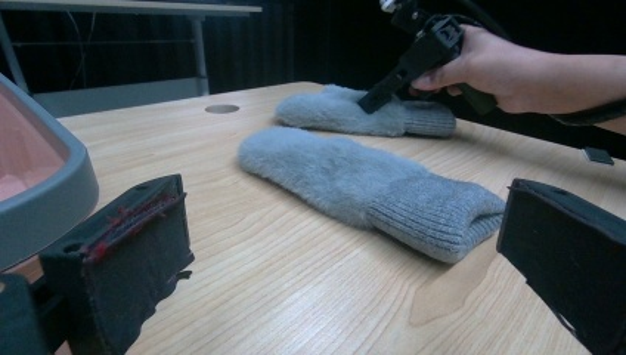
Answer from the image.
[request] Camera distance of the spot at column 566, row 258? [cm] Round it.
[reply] about 7cm
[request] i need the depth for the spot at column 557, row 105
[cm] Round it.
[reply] about 30cm
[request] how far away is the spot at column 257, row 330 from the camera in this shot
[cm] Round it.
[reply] about 15cm
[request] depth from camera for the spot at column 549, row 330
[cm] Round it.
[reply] about 16cm
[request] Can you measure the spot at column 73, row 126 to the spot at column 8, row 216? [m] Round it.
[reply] about 0.38m
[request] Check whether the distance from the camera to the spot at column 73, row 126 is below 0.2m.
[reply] no
